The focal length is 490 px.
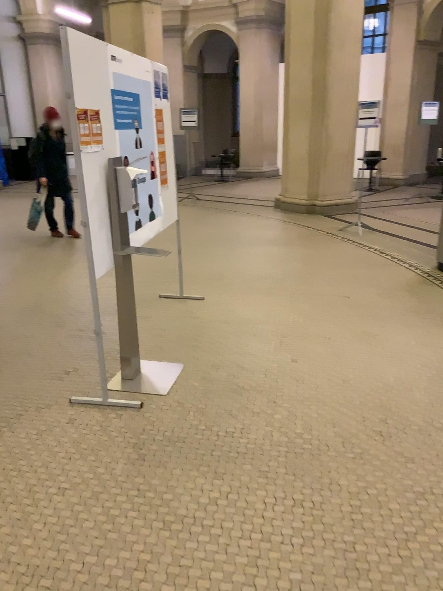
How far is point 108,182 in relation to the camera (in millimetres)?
2654

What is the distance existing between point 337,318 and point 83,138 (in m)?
2.40

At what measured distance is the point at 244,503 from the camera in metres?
2.06

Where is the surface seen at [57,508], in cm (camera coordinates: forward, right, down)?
(204, -68, 91)

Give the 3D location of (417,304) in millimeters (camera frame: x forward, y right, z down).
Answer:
(4250, 1710, 136)

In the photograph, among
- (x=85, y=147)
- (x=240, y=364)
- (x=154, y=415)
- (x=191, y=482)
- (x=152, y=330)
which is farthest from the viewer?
(x=152, y=330)

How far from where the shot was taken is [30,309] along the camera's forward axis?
4262 millimetres

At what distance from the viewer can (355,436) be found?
247 cm

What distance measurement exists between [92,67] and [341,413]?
7.26 feet

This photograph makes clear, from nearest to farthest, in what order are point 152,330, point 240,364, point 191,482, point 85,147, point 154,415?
point 191,482 < point 85,147 < point 154,415 < point 240,364 < point 152,330

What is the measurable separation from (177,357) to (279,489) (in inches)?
55.1

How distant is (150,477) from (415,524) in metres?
1.12

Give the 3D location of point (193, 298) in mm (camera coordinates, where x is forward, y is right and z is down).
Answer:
(4430, -242, 80)

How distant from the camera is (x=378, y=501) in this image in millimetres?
2049

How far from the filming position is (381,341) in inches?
139

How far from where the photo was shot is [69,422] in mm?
2617

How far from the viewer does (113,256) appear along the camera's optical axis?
110 inches

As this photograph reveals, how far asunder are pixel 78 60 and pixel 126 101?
60 centimetres

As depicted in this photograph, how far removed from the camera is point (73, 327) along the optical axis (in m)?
3.88

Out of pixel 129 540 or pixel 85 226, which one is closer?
pixel 129 540

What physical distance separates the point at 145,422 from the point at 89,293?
0.75m

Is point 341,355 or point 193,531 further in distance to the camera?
point 341,355

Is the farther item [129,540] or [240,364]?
[240,364]
